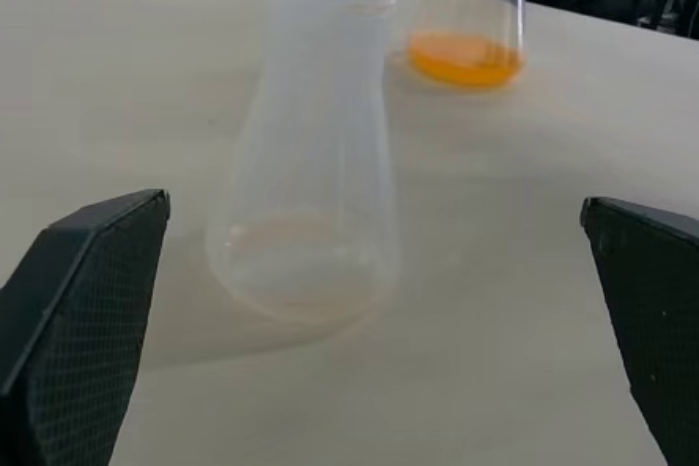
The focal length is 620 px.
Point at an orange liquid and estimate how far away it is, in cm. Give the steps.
Position in the image: (476, 62)
Opposite edges: (407, 50), (519, 69)
Apparent span = √((519 - 407)² + (69 - 50)²) = 114 px
Physical span ≈ 8.1 cm
Depth = focal length · physical span / apparent span = 620 · 8.1 / 114 = 44.1 cm
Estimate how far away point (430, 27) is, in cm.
44.3
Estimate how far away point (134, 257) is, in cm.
8.6
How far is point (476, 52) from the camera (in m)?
0.433
